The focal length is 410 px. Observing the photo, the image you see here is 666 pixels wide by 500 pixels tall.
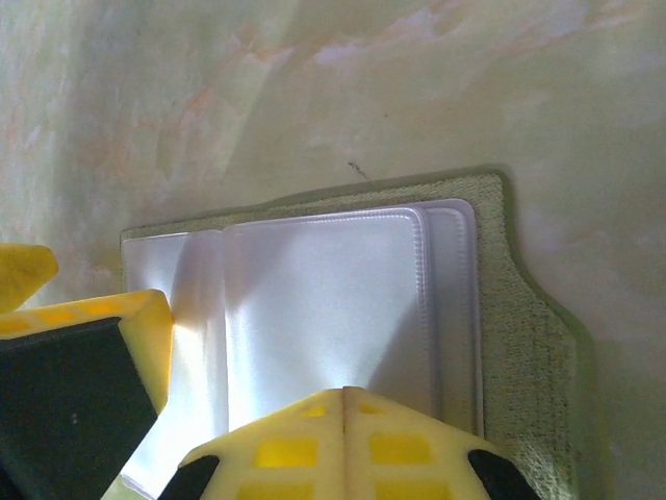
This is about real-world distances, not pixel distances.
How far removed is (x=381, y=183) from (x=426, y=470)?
0.204 feet

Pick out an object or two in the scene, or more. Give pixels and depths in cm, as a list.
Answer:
- olive-green wallet [531,354]: 7.9 cm

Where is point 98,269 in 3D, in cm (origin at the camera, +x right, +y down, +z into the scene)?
(-11.5, 0.9, 19.4)

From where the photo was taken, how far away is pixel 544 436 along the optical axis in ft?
0.25

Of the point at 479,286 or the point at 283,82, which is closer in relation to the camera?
the point at 479,286

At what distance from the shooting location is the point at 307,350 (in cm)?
11.3

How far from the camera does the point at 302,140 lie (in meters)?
0.11

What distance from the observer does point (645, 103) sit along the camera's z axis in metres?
0.07

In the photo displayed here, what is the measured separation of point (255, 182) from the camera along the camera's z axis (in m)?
0.13

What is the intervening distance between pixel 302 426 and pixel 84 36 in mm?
222

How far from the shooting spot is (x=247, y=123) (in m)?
0.13

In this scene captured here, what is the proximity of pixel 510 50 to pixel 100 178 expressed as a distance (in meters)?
0.18

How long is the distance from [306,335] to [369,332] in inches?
0.83

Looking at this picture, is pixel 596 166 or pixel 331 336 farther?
pixel 331 336

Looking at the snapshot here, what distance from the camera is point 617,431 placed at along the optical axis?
0.231 feet

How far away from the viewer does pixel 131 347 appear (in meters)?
0.11

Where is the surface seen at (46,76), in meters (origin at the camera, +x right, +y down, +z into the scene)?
(-0.168, -0.101, 0.232)

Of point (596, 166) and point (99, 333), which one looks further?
point (99, 333)
